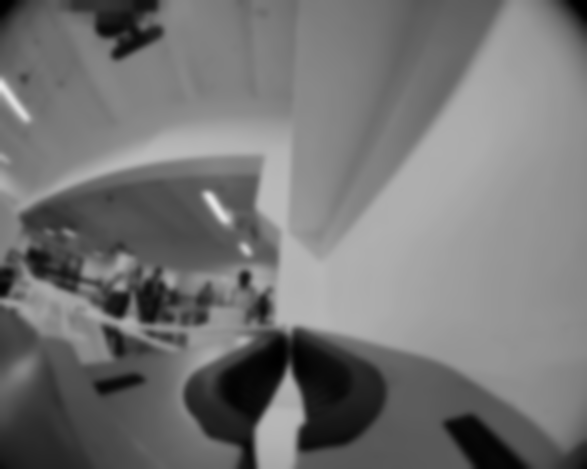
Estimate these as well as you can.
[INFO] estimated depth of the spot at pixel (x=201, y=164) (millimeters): 1212
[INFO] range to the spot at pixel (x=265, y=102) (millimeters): 1465
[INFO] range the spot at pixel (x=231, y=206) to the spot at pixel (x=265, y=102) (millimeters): 2641
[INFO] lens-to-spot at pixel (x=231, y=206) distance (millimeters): 3707
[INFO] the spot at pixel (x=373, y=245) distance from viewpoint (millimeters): 290
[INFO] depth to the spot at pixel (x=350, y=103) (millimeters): 251
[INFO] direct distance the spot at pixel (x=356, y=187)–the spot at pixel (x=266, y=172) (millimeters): 693
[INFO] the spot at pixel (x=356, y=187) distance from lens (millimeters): 377
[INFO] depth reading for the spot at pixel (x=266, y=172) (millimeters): 939
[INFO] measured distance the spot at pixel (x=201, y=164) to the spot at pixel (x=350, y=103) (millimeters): 1353
